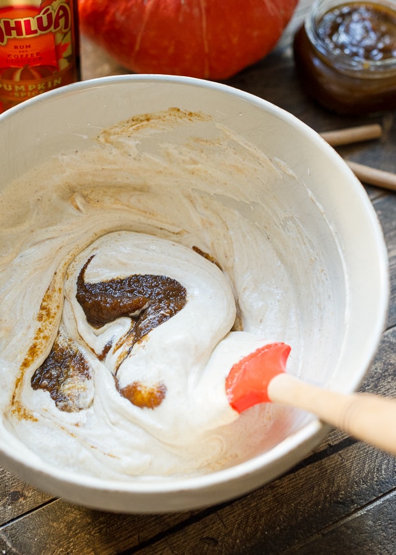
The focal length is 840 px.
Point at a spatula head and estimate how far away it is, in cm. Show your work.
Pixel: (255, 375)
Opposite edges: (230, 405), (283, 343)
Apparent size = sqrt((283 - 230)^2 + (405 - 343)^2) = 82 px
Physical size ≈ 4.8 cm
Distance from the camera = focal length * physical size / apparent size = 840 * 4.8 / 82 = 49.2 cm
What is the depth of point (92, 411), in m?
0.533
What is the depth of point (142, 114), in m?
0.558
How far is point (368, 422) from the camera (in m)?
0.400
